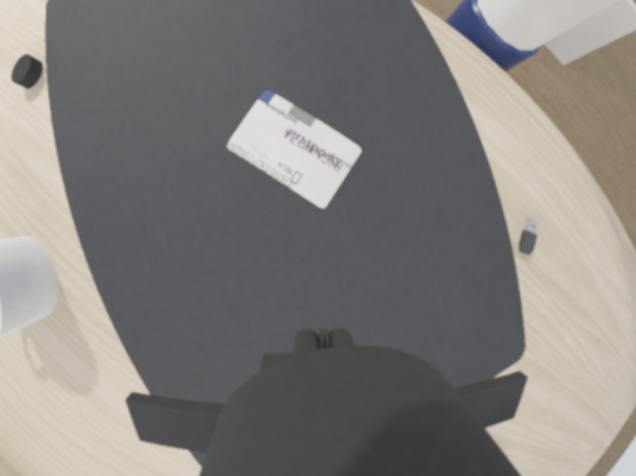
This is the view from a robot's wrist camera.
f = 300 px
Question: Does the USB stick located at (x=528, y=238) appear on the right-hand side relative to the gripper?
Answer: yes

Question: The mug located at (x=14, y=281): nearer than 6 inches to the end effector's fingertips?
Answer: no

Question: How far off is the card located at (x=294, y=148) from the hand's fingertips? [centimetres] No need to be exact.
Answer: 14 centimetres

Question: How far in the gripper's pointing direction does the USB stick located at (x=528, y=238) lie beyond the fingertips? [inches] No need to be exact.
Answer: 3 inches

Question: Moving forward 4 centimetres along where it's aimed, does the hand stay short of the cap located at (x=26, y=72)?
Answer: yes

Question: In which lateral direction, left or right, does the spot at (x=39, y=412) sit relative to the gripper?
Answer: left

